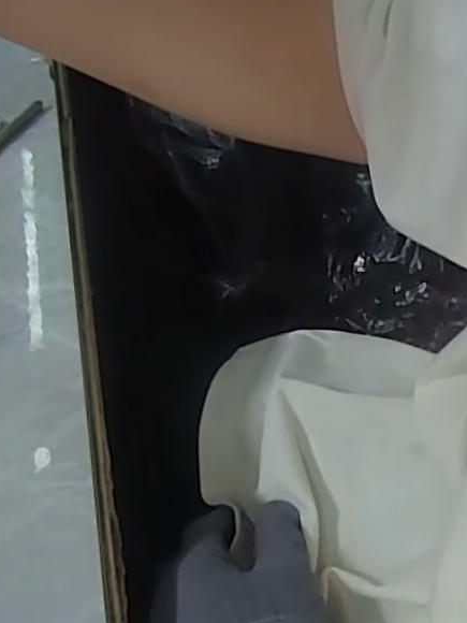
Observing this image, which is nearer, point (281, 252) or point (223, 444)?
point (223, 444)

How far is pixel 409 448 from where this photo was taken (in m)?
0.32

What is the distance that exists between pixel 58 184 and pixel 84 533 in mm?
183

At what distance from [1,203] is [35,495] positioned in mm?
159

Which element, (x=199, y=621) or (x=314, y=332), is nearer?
(x=199, y=621)

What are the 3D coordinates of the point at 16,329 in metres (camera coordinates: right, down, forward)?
(-0.104, 0.009, 0.297)

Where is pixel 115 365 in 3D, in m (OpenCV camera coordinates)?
(-0.116, 0.054, 0.616)

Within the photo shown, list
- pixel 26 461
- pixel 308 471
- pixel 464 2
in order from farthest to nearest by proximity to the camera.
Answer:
pixel 308 471 → pixel 26 461 → pixel 464 2

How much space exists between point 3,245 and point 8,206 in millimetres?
25

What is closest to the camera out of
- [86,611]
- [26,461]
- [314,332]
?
[86,611]

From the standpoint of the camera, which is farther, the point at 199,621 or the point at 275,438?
the point at 275,438

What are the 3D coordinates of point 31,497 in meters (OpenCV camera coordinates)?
(-0.085, 0.079, 0.260)

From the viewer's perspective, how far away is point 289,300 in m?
0.61

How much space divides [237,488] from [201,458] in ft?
0.09

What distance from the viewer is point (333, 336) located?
404 mm

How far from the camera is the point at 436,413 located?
11.71 inches

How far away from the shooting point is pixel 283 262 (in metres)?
0.63

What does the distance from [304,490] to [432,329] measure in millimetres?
252

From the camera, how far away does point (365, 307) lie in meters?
0.55

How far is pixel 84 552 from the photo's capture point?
251mm

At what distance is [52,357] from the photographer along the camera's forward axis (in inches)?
11.34

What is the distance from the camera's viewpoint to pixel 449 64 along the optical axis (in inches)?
8.60

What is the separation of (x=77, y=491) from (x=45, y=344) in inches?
2.82
